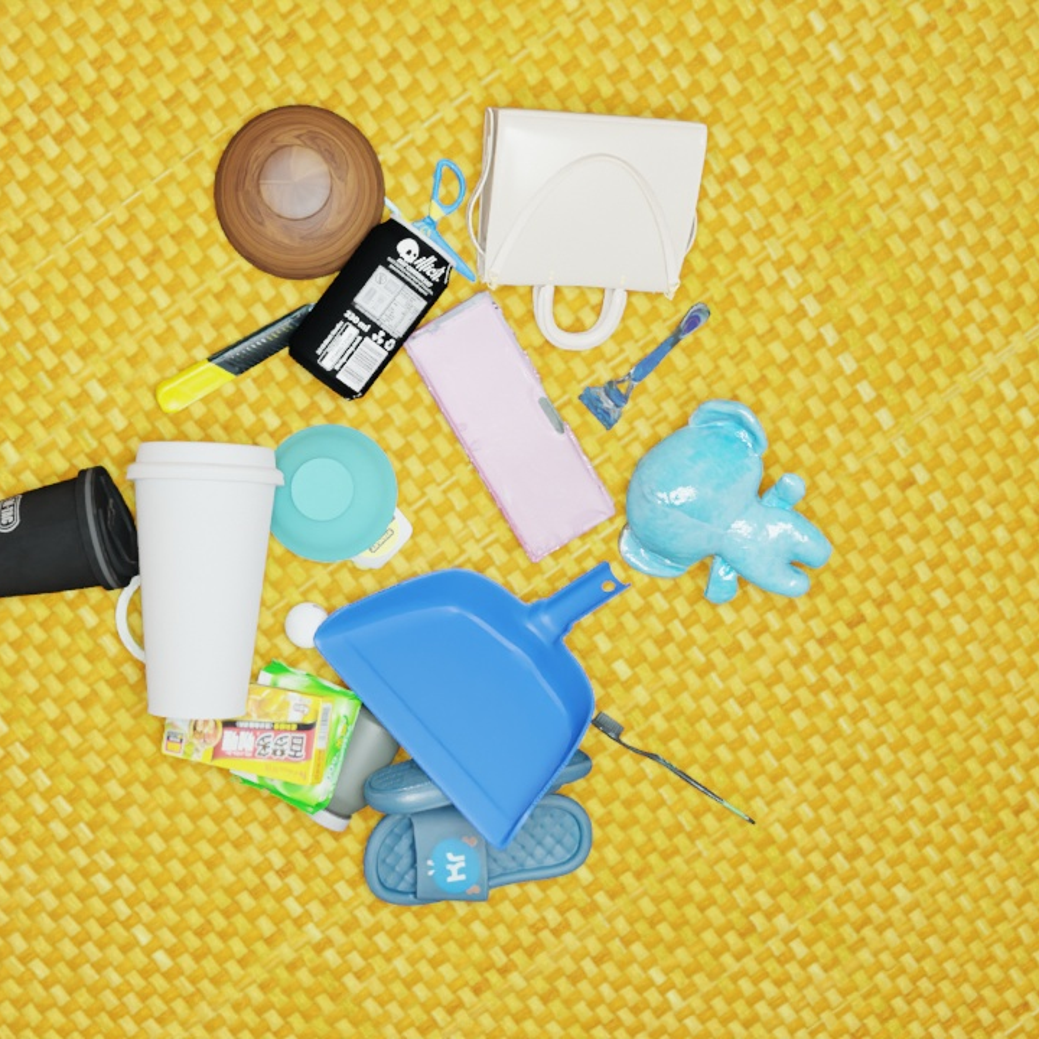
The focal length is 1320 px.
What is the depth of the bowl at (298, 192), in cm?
110.6
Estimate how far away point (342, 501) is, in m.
1.12
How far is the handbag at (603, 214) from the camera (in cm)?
113.0
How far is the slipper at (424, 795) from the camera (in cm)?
115.0
